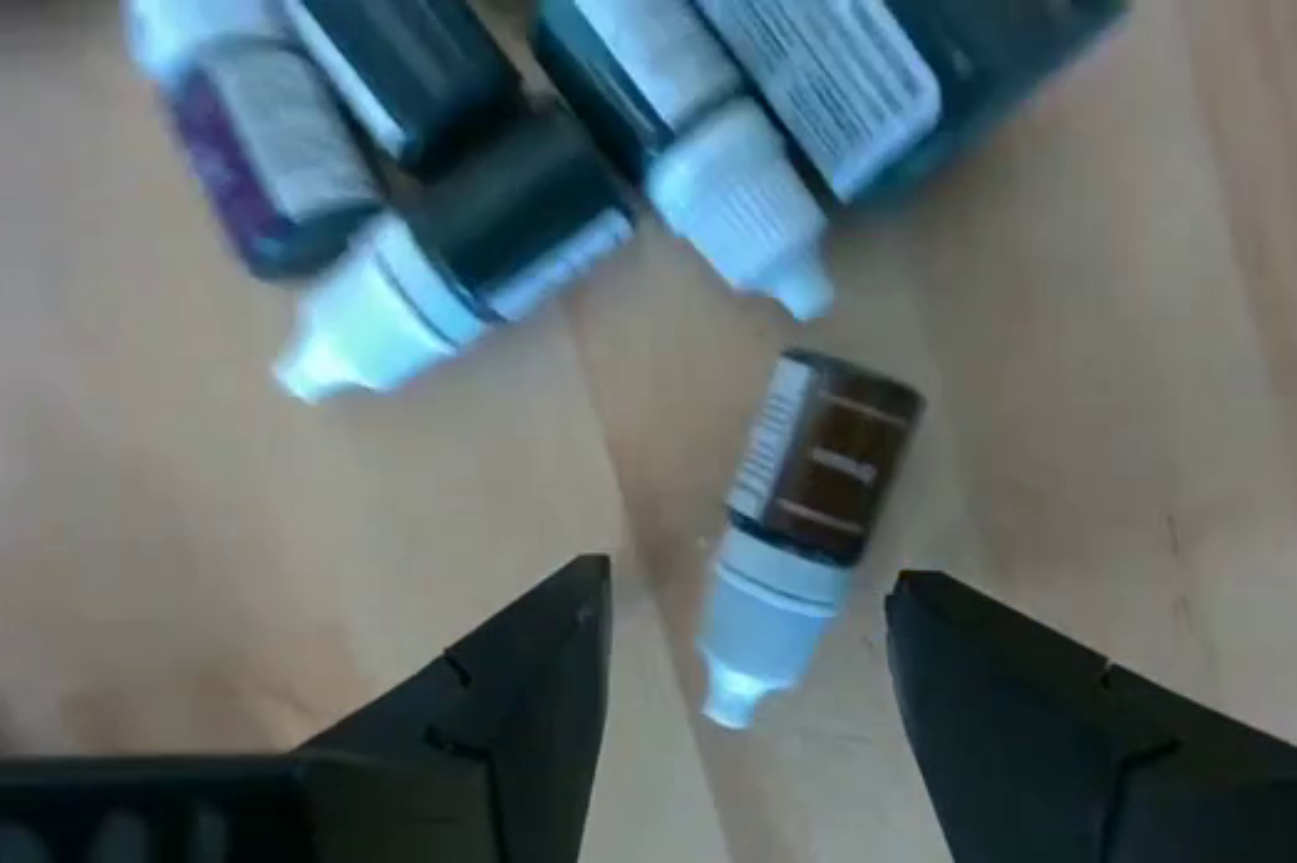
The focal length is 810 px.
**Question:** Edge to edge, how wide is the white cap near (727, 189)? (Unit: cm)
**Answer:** 1.4 cm.

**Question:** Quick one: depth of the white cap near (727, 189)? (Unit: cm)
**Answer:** 9.1 cm.

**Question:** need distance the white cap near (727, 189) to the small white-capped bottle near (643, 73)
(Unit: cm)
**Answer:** 1.6 cm.

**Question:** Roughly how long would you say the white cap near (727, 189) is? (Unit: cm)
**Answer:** 2.6 cm.

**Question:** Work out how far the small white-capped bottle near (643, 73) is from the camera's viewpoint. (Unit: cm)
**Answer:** 8.8 cm.

